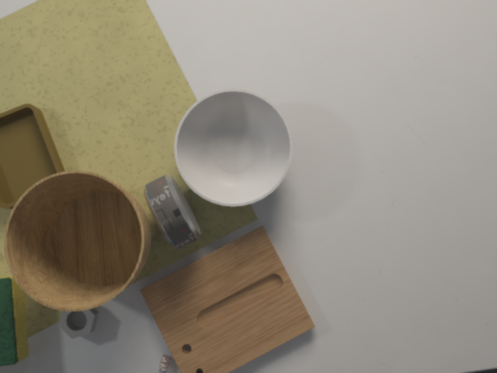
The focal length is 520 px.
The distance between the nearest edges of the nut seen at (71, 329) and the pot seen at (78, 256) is 0.6 in.
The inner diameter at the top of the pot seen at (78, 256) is 5.6 in.
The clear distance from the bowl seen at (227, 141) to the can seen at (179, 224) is 0.4 in.
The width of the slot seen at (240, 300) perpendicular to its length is 0.9 in.
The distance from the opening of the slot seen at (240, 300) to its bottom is 0.2 in.
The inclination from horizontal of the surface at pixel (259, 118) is 47 degrees.
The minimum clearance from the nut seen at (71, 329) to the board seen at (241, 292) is 2.3 in.
